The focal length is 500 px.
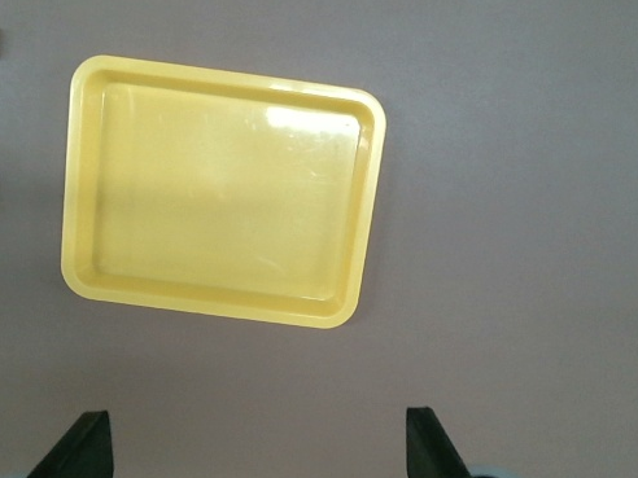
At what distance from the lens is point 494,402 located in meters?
0.621

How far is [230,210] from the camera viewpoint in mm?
565

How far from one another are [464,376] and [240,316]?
11.02 inches

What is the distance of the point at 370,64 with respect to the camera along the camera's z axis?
54.3 centimetres

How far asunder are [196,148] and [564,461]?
1.933 feet

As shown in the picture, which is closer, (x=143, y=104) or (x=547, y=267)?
(x=143, y=104)

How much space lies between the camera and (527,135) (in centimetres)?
56.5

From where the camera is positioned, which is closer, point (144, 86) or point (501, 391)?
point (144, 86)

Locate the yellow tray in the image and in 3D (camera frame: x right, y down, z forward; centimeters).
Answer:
(213, 209), at (-12.0, -3.4, 56.3)

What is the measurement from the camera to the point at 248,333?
59.1cm

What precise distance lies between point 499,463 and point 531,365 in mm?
132

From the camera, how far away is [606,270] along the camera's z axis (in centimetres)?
59.7

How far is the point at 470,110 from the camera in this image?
1.829ft

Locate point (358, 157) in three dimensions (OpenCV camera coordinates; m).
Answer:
(0.043, -0.090, 0.557)

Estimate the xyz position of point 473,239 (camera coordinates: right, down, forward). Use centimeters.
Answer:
(17.6, 0.0, 58.4)

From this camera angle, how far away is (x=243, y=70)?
538 mm

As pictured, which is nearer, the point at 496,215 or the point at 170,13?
the point at 170,13

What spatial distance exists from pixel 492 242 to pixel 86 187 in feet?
1.511
